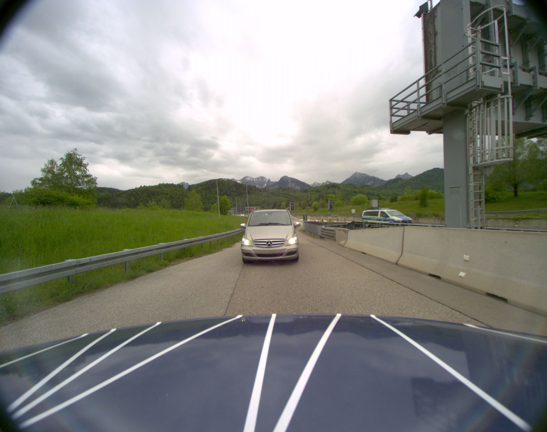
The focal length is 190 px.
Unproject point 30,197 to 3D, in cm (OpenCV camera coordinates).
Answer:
(-1818, -156, 1433)

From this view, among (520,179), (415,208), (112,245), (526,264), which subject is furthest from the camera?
(415,208)

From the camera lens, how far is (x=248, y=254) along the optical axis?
226 inches

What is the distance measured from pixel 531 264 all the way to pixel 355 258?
4.51 meters

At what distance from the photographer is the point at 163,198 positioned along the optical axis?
122ft

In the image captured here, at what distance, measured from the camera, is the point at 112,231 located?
9.01m

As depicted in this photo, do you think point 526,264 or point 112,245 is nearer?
point 526,264

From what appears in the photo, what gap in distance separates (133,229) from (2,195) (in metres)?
8.33

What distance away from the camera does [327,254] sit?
27.0ft

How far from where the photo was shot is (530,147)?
30952 mm

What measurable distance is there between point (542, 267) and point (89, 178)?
1820 inches

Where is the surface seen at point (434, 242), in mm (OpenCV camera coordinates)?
(3840, 594, 4606)

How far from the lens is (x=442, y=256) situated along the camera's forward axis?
173 inches

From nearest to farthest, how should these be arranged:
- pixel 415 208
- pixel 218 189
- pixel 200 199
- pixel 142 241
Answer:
pixel 142 241 → pixel 218 189 → pixel 415 208 → pixel 200 199

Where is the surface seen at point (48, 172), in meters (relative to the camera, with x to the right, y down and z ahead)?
(-35.24, -7.08, 29.95)

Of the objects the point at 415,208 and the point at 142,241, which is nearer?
the point at 142,241

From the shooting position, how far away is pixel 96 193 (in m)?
33.3

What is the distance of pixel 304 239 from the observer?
1343 centimetres

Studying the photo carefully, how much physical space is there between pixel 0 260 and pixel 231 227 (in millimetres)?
13905

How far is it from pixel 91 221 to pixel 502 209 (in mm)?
50644

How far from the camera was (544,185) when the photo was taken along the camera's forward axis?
2893 centimetres

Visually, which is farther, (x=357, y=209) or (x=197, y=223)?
(x=357, y=209)

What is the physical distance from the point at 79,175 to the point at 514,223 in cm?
5345
